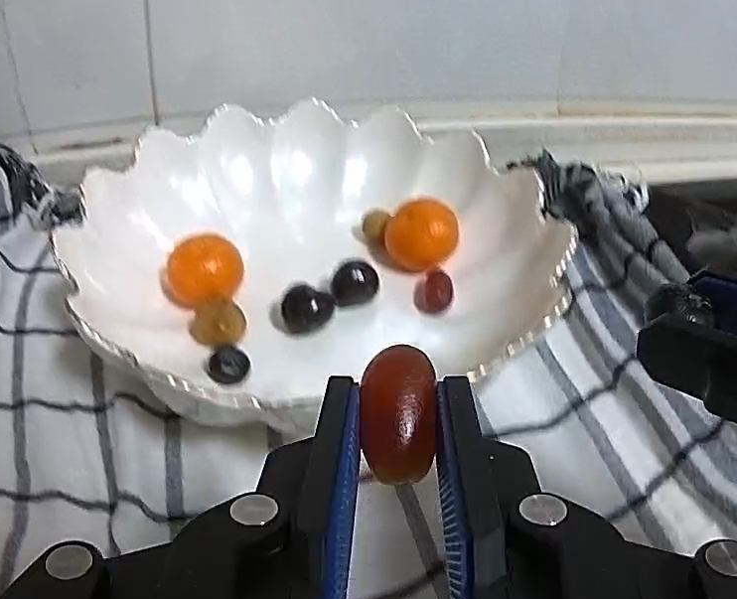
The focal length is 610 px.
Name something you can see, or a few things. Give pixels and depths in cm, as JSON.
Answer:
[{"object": "checked cloth", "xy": [27, 506], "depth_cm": 24.7}, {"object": "white scalloped bowl", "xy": [166, 198], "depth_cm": 37.9}, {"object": "red-brown oval fruit", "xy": [399, 415], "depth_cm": 11.7}]

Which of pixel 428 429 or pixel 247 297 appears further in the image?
pixel 247 297

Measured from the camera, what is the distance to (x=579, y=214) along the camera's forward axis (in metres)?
0.429

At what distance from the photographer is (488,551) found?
7.6 cm

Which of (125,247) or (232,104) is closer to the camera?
(125,247)

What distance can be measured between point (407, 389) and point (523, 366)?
23.2 cm

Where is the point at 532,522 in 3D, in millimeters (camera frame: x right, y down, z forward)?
(22, 31, 78)

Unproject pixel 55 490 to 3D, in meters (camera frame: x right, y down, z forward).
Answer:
(-0.150, 0.095, 0.257)

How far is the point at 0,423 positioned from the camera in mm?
280

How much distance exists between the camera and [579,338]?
35.2cm

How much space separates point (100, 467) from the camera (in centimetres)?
27.1

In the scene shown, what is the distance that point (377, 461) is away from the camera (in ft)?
0.389

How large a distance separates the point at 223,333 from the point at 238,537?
246mm

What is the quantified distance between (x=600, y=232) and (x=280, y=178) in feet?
0.758

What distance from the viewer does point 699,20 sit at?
1.556 feet

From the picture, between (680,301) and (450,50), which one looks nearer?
(680,301)

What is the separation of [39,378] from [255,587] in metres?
0.289

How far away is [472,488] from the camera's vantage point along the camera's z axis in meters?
0.087
